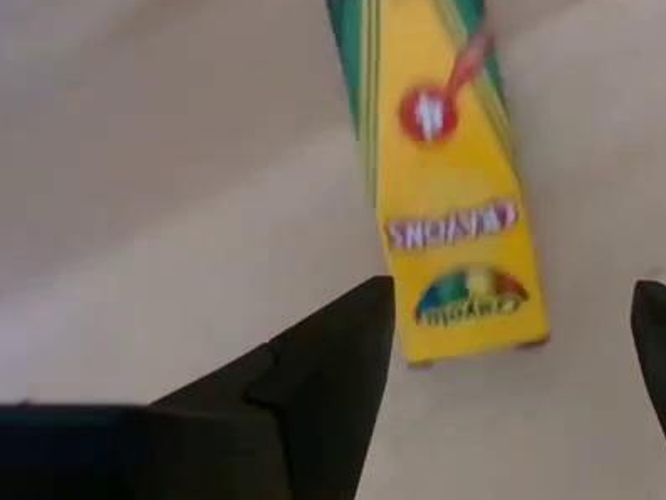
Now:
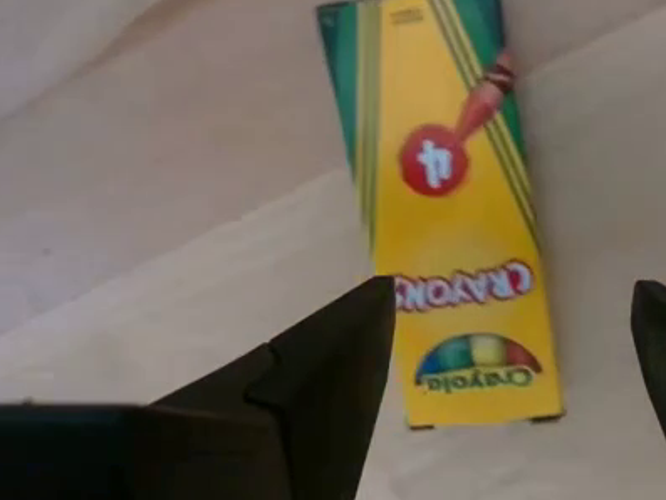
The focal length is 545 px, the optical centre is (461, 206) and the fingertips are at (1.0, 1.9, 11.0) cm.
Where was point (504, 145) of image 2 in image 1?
[488, 98]
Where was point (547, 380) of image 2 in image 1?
[534, 306]
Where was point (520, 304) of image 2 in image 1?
[507, 236]
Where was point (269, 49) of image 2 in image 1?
[278, 24]
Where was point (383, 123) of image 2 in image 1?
[383, 81]
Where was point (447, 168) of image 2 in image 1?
[439, 120]
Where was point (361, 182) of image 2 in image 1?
[364, 132]
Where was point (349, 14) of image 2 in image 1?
out of view
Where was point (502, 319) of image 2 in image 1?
[492, 250]
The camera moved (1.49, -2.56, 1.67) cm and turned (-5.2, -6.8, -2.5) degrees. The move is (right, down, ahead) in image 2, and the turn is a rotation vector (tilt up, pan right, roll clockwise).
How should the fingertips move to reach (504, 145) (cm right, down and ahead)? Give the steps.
In image 1: (488, 98)
Lens distortion: small
Corrected for the turn = (488, 98) rotated by (5.2, 6.8, 2.5) degrees = (561, 46)
Parallax in y = 46 - 145 = -99 px
Pixels from centre = 46 - 206 = -160 px
Depth = (focal length · move down - pixels from centre · move ahead) / parallax = (545 · (-2.56) - (-160) · 1.67) / (-99) = (-1395.2 - (-267.2)) / (-99) = -1128 / (-99) = 11.4 cm
Right of the camera = (x - centre x) · depth / focal length = (504 - 461) · 11.4 / 545 = 0.9 cm
Down from the camera = (y - centre y) · depth / focal length = (145 - 206) · 11.4 / 545 = -1.3 cm
Offset = (right, down, depth) - fingertips = (0.9, -1.3, 11.4) - (1.0, 1.9, 11.0) = (-0.1, -3.2, 0.4) cm
Would the fingertips close on that exact spot? no
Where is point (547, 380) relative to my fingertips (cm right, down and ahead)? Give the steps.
In image 1: (534, 306)
Lens distortion: small
Corrected for the turn = (534, 306) rotated by (5.2, 6.8, 2.5) degrees = (596, 262)
Parallax in y = 262 - 380 = -118 px
Pixels from centre = 262 - 206 = 56 px
Depth = (focal length · move down - pixels from centre · move ahead) / parallax = (545 · (-2.56) - 56 · 1.67) / (-118) = (-1395.2 - 93.52) / (-118) = -1488.72 / (-118) = 12.6 cm
Right of the camera = (x - centre x) · depth / focal length = (547 - 461) · 12.6 / 545 = 2.0 cm
Down from the camera = (y - centre y) · depth / focal length = (380 - 206) · 12.6 / 545 = 4.0 cm
Offset = (right, down, depth) - fingertips = (2.0, 4.0, 12.6) - (1.0, 1.9, 11.0) = (1.0, 2.1, 1.6) cm
Would the fingertips close on that exact spot? no
